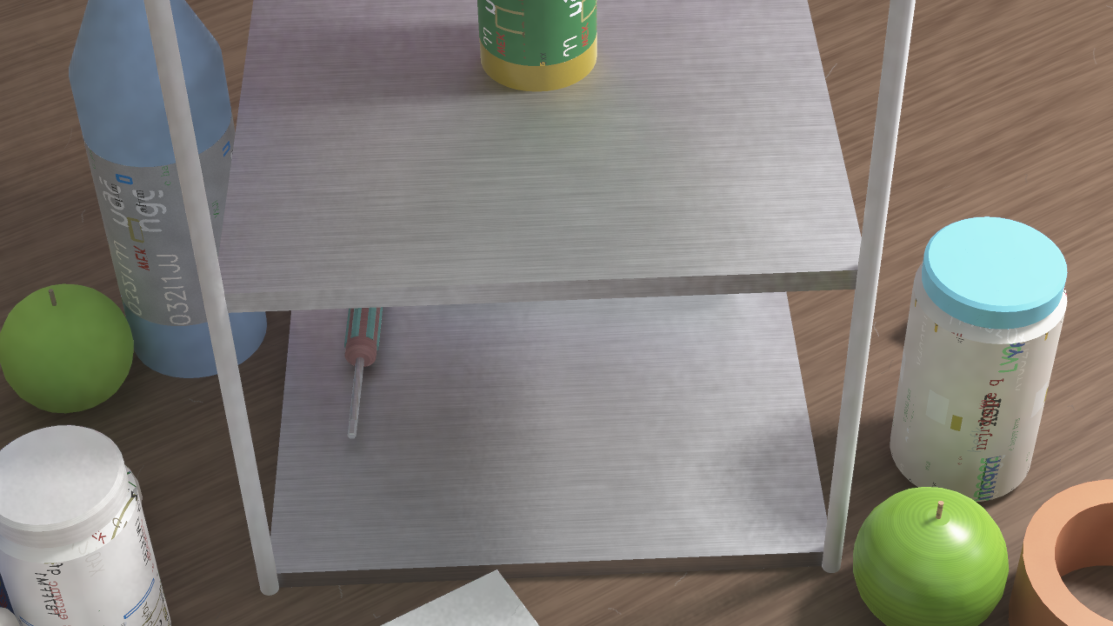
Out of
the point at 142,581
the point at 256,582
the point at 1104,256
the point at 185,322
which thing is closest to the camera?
the point at 142,581

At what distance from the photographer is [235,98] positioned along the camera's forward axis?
1246 mm

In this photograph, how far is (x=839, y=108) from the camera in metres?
1.228

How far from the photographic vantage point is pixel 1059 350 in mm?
1066

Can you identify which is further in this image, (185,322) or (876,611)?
(185,322)

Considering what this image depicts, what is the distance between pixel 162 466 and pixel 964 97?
0.561 meters

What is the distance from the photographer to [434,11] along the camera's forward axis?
966 mm

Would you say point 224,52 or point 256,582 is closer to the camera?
point 256,582

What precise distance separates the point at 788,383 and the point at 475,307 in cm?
18.2

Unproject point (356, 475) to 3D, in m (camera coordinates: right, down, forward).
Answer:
(-0.103, 0.084, 0.994)

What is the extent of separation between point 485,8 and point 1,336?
0.326m

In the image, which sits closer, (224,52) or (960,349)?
(960,349)

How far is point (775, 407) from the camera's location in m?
1.024

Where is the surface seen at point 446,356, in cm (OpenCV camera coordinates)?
(-6.0, 2.4, 105.6)

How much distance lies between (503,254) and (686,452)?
214 mm

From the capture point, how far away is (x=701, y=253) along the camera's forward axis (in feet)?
2.728

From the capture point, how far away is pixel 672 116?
901 millimetres

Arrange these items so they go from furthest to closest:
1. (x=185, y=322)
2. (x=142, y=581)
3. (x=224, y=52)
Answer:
(x=224, y=52) > (x=185, y=322) > (x=142, y=581)

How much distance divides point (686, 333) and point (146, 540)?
33.2 cm

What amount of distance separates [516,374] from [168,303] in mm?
190

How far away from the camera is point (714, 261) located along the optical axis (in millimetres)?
828

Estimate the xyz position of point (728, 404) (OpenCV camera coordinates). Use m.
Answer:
(0.091, 0.049, 1.026)

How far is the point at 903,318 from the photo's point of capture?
1.087 meters
